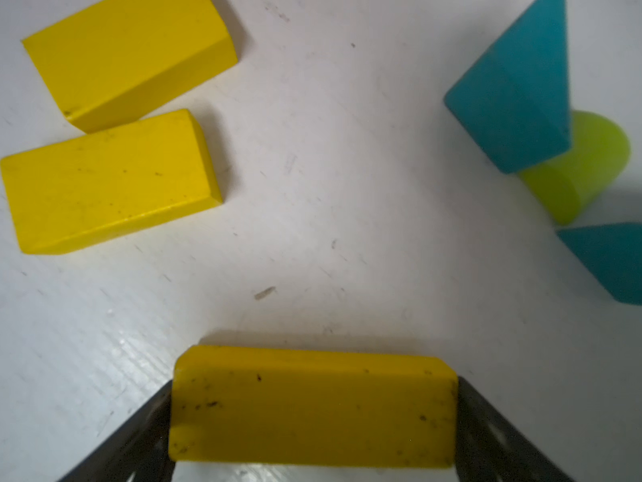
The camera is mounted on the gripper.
What is the depth value of the spot at pixel <555, 57>? In millimetres, please. Just the number.

89

Roughly how far is the spot at pixel <8, 106> from the yellow bar at <312, 413> in the actual scene? In millimetres, please. Just the number.

146

Tell me how far into the scene the spot at pixel <404, 225> sits, measured from the camera. In millimetres, please. Just the number.

109

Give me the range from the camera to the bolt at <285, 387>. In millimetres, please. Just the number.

Not in frame.

